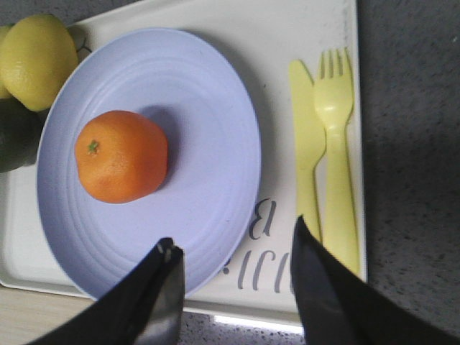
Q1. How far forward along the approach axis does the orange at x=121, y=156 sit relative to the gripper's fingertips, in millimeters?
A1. 135 millimeters.

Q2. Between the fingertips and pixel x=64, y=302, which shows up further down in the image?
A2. Pixel x=64, y=302.

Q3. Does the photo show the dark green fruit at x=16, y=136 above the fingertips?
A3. Yes.

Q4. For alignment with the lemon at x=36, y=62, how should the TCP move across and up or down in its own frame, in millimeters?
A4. 171 millimeters to the left, 45 millimeters up.

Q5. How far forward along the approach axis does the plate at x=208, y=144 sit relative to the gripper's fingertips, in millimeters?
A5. 179 millimeters.

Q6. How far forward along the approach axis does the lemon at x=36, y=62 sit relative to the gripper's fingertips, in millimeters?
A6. 222 millimeters.

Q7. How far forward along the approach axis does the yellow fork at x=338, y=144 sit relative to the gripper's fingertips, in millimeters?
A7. 133 millimeters.

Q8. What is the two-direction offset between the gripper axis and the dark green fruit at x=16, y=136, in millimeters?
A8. 201 millimeters to the left, 22 millimeters down.

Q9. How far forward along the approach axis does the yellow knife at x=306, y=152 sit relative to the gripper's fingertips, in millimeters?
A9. 141 millimeters.

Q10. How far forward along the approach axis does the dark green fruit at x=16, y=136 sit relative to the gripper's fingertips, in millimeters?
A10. 222 millimeters.

